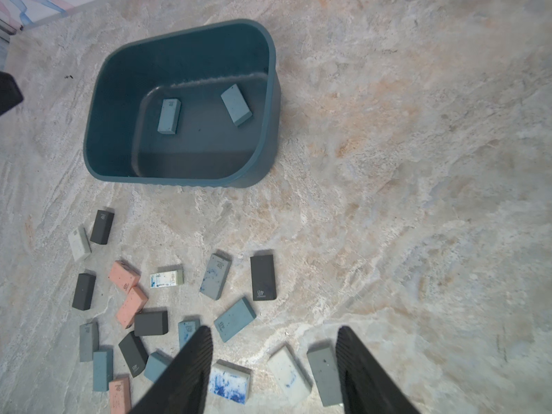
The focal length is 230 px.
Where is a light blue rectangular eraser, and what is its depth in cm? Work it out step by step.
Position in the image: (170, 111)
Edge pixels: (166, 133), (172, 98)
Span in pixels = √((172 - 166)² + (133 - 98)²) = 36 px
Real span ≈ 4.7 cm
Depth = focal length × real span / span in pixels = 230 × 4.7 / 36 = 30.0 cm
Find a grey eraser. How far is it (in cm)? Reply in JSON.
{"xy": [89, 337], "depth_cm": 31.5}
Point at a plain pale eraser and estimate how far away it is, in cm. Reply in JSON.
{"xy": [287, 374], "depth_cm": 23.5}
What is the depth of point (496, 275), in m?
0.197
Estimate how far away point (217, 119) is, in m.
0.305
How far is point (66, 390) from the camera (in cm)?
32.6
